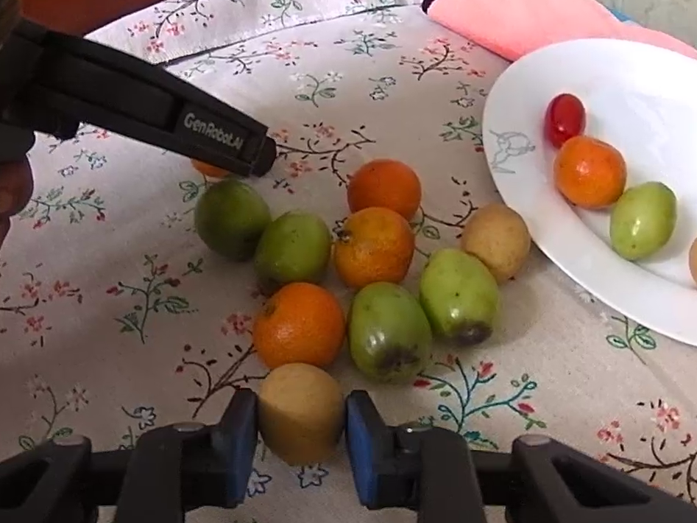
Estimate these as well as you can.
<question>left or right: which way does the white plate @ <683, 125> go to reach the red cherry tomato @ <564, 118>?
(A) right
(B) left</question>
<answer>B</answer>
<question>The green fruit @ <388, 331> stays put; if you carried the red cherry tomato @ <564, 118> there, would you move it right or left across the image?
(A) right
(B) left</question>
<answer>B</answer>
<question>Direction in the image for moving the white plate @ <683, 125> to the green fruit @ <388, 331>? Pick up or down.
(A) up
(B) down</question>
<answer>B</answer>
